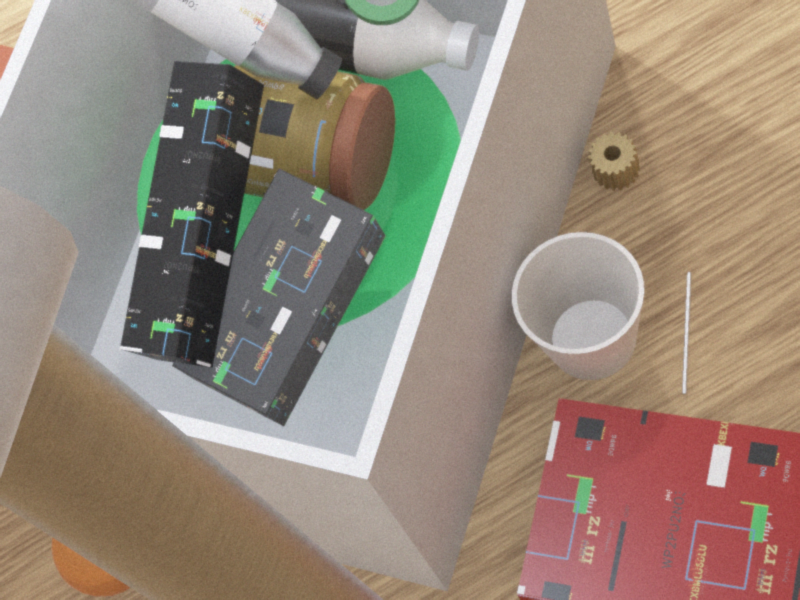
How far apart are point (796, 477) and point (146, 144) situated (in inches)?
19.63

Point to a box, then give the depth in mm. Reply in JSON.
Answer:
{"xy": [287, 294], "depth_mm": 1131}

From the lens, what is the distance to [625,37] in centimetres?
132.4

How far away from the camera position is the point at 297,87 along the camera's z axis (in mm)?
1195

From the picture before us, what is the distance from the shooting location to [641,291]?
1.162 meters

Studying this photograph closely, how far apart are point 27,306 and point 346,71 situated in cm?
76.6

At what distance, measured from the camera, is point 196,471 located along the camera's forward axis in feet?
1.995

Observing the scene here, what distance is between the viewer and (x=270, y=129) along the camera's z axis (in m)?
1.189

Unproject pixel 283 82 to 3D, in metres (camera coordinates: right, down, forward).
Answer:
(-0.073, -0.137, 1.199)

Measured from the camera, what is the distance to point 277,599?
26.32 inches

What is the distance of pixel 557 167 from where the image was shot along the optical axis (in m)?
1.238

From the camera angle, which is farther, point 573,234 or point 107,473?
point 573,234

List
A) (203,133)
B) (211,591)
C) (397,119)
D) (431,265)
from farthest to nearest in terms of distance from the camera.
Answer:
1. (397,119)
2. (203,133)
3. (431,265)
4. (211,591)

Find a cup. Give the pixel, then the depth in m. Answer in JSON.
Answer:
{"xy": [581, 303], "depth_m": 1.245}

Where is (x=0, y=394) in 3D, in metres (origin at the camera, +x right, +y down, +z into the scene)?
(-0.103, 0.024, 0.493)

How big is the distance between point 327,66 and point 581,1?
0.173 metres

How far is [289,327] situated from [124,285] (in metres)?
0.237

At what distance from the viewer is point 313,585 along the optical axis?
689mm
